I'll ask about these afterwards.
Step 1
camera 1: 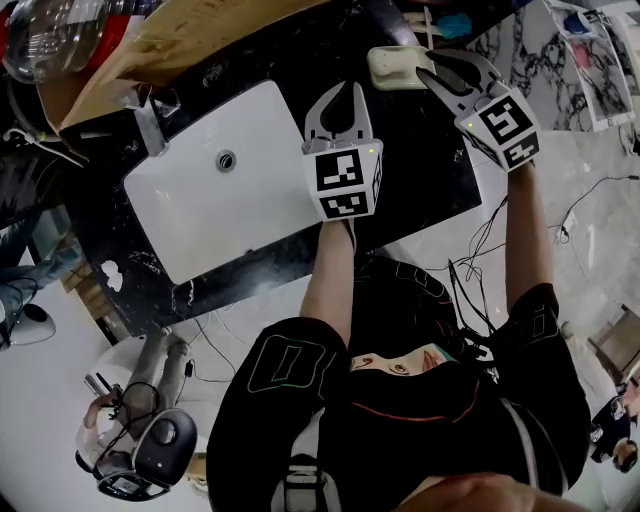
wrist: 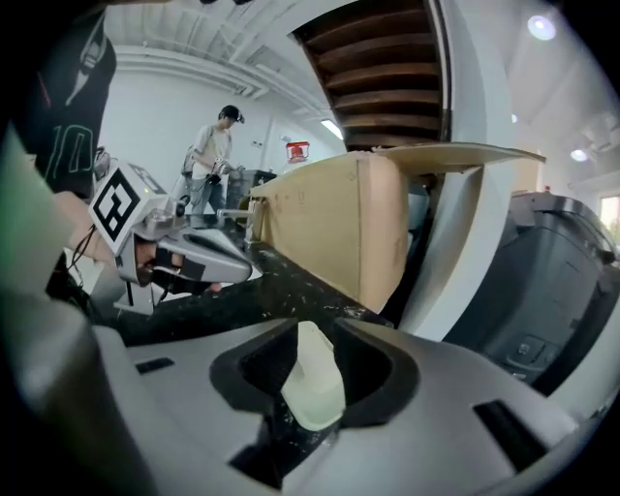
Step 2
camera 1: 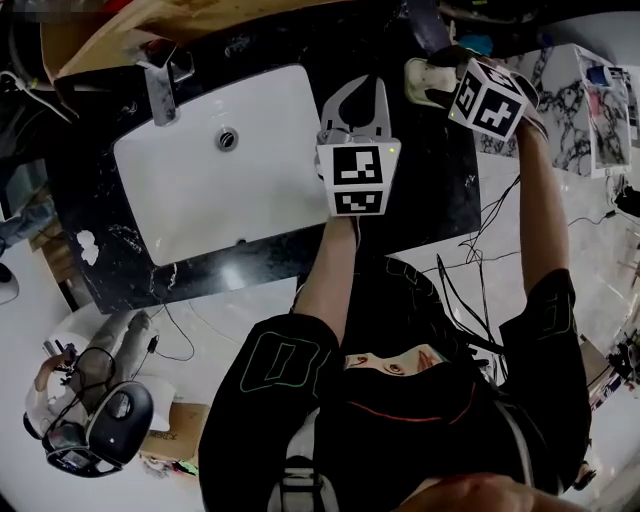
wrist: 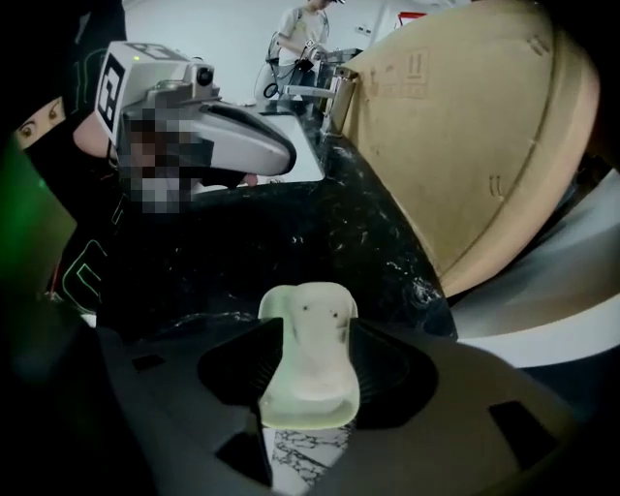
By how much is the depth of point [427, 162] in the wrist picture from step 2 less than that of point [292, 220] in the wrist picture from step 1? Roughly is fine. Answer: 253 millimetres
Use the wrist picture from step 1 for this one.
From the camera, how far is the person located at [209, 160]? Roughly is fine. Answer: about 1089 millimetres
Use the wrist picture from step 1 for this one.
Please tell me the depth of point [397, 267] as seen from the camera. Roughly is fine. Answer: about 432 millimetres
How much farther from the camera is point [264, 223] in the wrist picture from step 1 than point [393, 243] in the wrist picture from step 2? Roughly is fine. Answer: 342 millimetres
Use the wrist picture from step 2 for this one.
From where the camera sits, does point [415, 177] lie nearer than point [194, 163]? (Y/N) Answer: N
